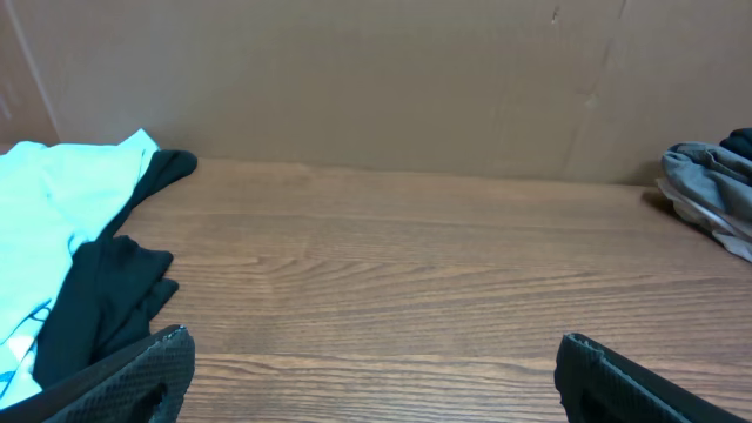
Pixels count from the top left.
- What's the distance between the gripper's fingertips and the black garment at x=115, y=291? Tell me briefly.
- The fingertips are 296 millimeters from the black garment at x=115, y=291.
